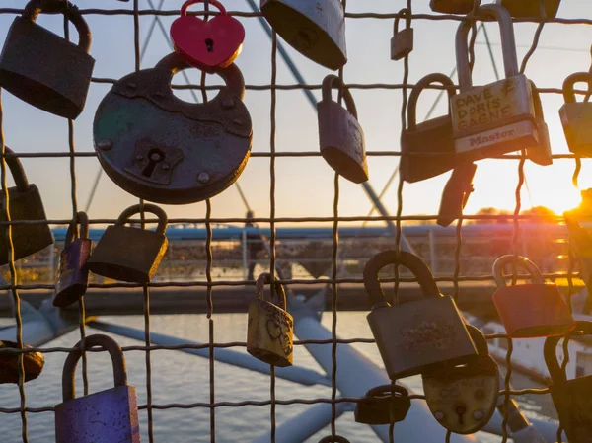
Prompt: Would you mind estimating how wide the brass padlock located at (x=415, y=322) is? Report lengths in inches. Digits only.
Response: 1.8

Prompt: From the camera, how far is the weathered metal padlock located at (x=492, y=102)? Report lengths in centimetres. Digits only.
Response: 41.3

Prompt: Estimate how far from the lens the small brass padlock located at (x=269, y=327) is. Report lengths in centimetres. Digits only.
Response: 40.9

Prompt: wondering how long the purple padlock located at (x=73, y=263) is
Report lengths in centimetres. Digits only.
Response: 5.0

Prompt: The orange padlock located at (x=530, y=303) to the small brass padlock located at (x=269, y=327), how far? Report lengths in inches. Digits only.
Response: 5.7

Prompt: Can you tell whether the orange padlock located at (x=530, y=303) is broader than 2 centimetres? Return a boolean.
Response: true

